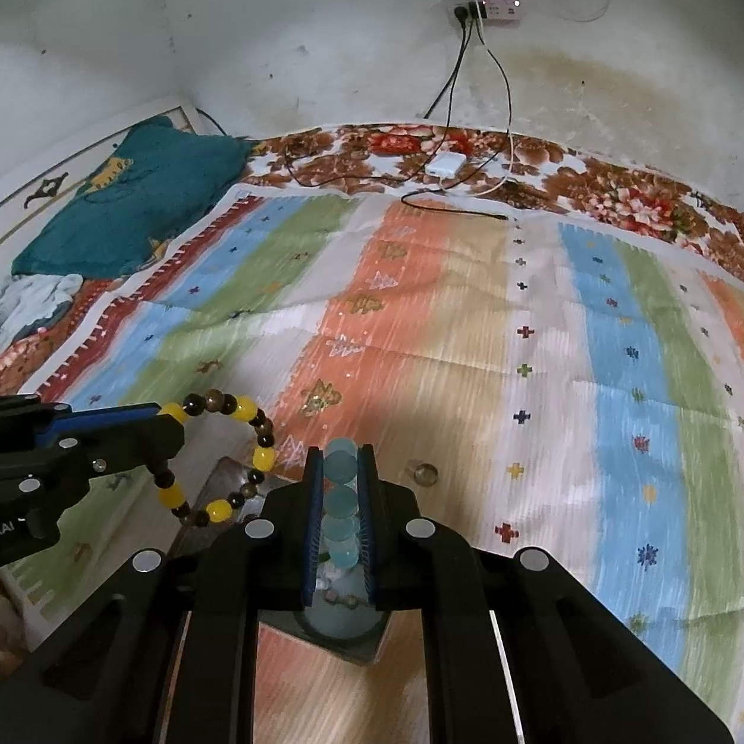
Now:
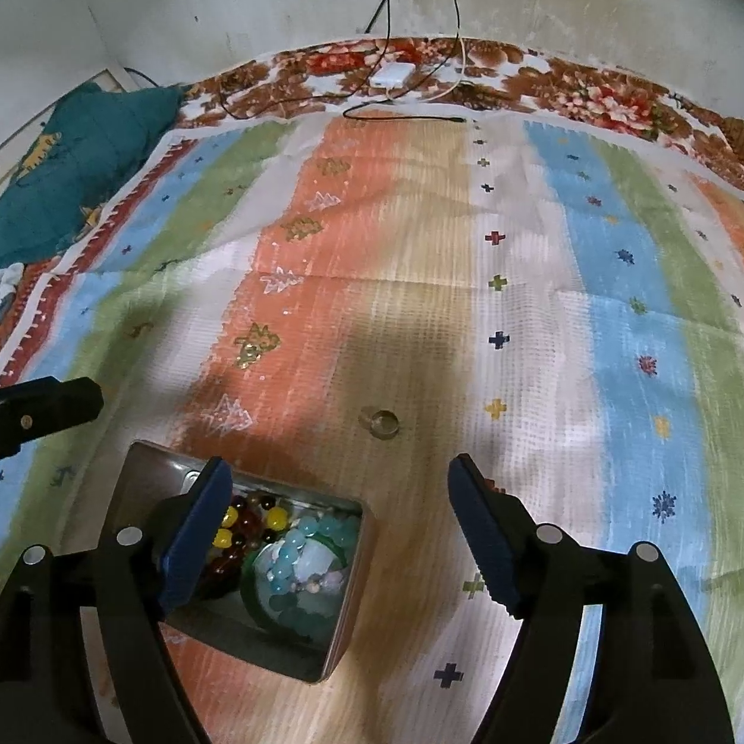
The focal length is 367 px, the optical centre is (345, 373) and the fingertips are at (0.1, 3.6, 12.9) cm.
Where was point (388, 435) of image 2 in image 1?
[428, 483]
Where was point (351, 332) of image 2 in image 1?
[403, 399]
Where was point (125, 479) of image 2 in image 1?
[208, 489]
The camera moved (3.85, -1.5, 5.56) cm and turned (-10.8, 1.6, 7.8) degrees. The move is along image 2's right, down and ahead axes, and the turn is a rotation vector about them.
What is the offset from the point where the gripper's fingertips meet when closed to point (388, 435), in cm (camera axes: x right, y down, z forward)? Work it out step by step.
Same point in image 1: (428, 483)
Lens distortion: too large to triangulate
Depth: about 23.9 cm
Right of the camera = (x - centre x) * depth / focal length = (388 - 345) * 23.9 / 367 = 2.8 cm
Down from the camera = (y - centre y) * depth / focal length = (435 - 373) * 23.9 / 367 = 4.0 cm
From the fingertips = (right, down, depth) - fingertips = (2.8, 4.0, 23.9) - (0.1, 3.6, 12.9) = (2.7, 0.4, 11.0) cm
Between the fingers? no
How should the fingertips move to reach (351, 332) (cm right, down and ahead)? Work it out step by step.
Same point in image 1: (403, 399)
Lens distortion: small
Without the rotation = (403, 399) rotated by (10.8, -1.6, -7.8) degrees = (391, 322)
Parallax in x = 391 - 351 = 40 px
Pixels from centre = 391 - 345 = 46 px
Depth = (focal length * move right - pixels from centre * move ahead) / parallax = (367 * 3.85 - 46 * 5.56) / 40 = (1412.95 - 255.76) / 40 = 1157.19 / 40 = 28.9 cm
Right of the camera = (x - centre x) * depth / focal length = (351 - 345) * 28.9 / 367 = 0.5 cm
Down from the camera = (y - centre y) * depth / focal length = (332 - 373) * 28.9 / 367 = -3.2 cm
From the fingertips = (right, down, depth) - fingertips = (0.5, -3.2, 28.9) - (0.1, 3.6, 12.9) = (0.4, -6.8, 16.0) cm
Between the fingers? no
